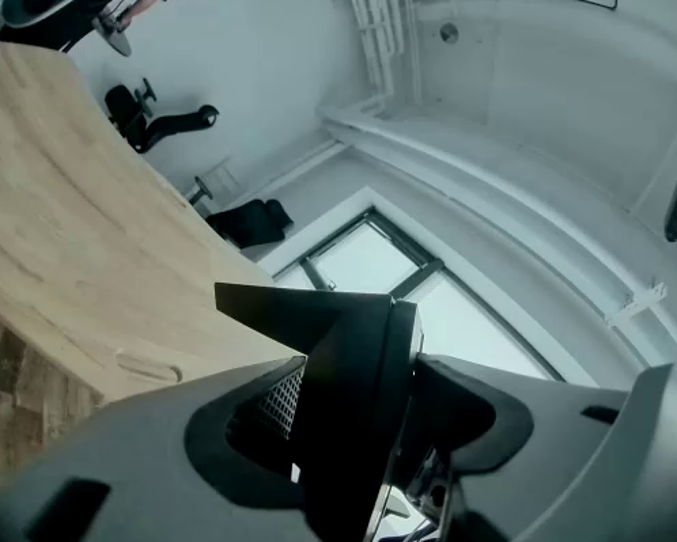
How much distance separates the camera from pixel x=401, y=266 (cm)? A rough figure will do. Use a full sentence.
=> From the lens, pixel x=401, y=266 is about 175 cm away.
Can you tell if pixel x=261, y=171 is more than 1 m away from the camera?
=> Yes
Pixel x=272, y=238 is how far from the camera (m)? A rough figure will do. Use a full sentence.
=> Relative to the camera, pixel x=272, y=238 sits at a depth of 1.82 m.
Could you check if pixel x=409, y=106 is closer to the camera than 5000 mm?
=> Yes
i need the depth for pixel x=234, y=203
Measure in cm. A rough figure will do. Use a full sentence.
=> Looking through the camera, pixel x=234, y=203 is about 213 cm away.
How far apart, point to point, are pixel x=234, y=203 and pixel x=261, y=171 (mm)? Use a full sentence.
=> The real-world distance between pixel x=234, y=203 and pixel x=261, y=171 is approximately 573 mm.
